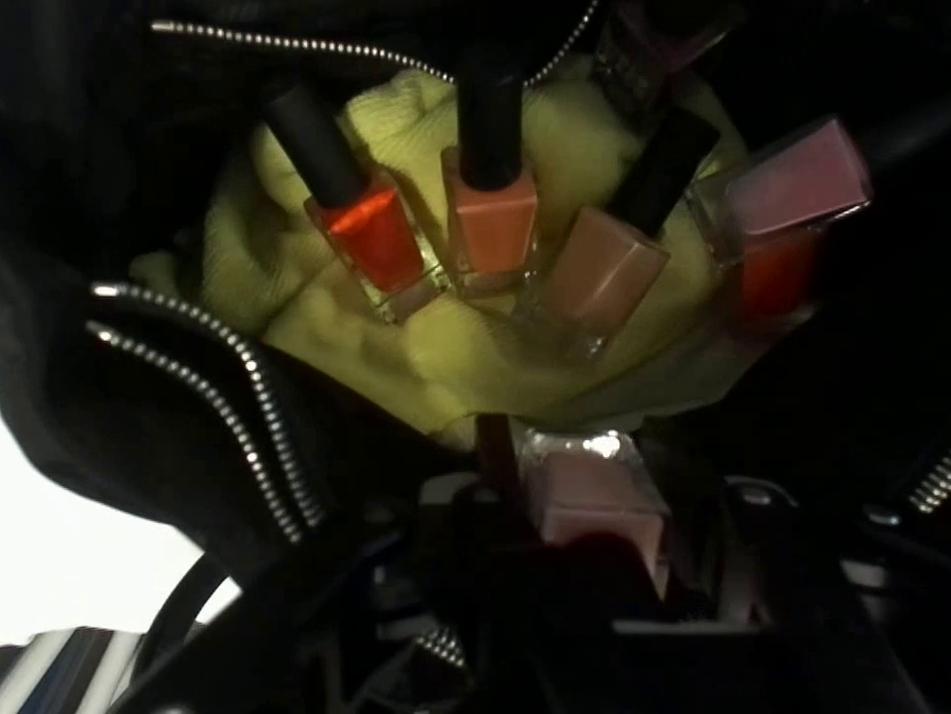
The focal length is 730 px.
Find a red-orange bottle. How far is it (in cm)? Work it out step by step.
Pixel: (357, 209)
Opposite edges: (271, 84), (425, 303)
Apparent size = √((425 - 271)² + (303 - 84)²) = 268 px
Actual size ≈ 8.0 cm
Depth = focal length × actual size / apparent size = 730 × 8.0 / 268 = 21.8 cm
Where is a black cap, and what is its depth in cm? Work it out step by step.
Pixel: (295, 112)
Opposite edges: (274, 79), (353, 203)
Apparent size = √((353 - 274)² + (203 - 79)²) = 147 px
Actual size ≈ 3.9 cm
Depth = focal length × actual size / apparent size = 730 × 3.9 / 147 = 19.4 cm
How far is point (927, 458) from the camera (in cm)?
15.0
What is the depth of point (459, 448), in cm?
24.1
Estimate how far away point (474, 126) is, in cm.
18.6
